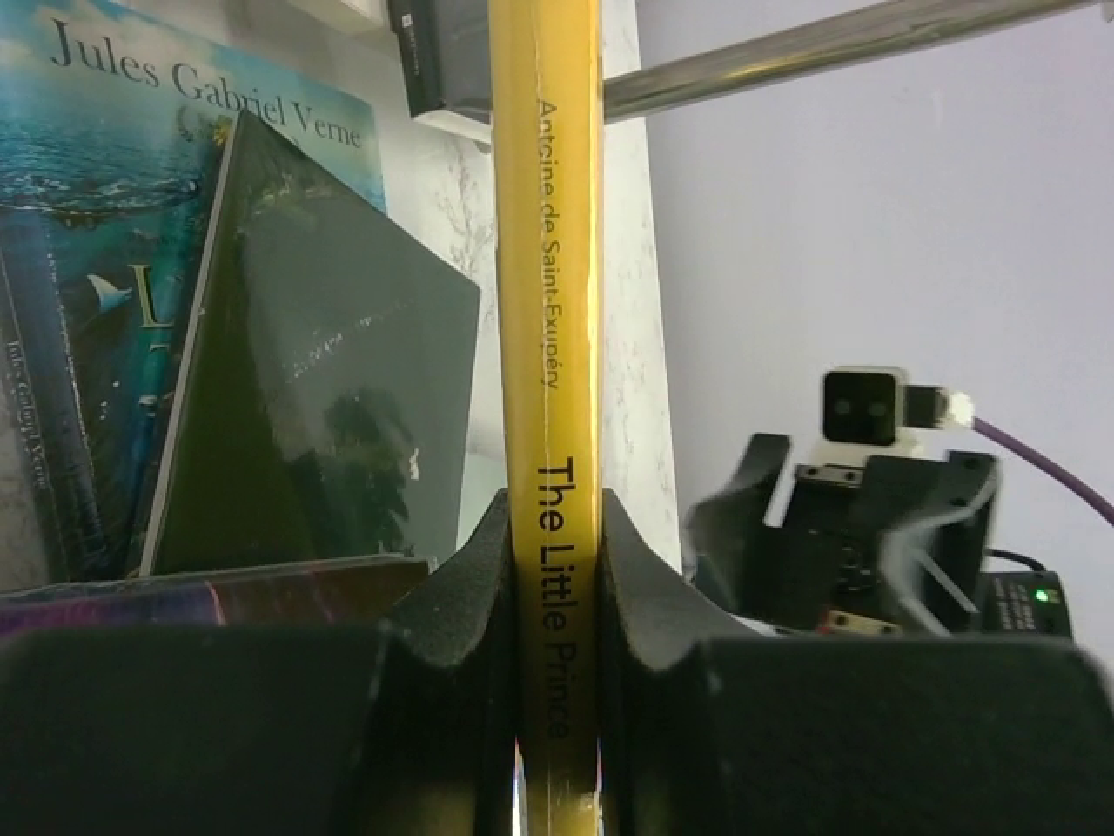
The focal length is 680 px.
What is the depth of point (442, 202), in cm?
39.7
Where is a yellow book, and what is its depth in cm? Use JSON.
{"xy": [547, 122], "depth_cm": 8.8}
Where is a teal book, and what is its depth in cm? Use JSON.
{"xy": [122, 105], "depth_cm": 19.7}
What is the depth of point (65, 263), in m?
0.182
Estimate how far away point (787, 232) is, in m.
0.773
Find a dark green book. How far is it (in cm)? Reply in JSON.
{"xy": [319, 418], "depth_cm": 24.1}
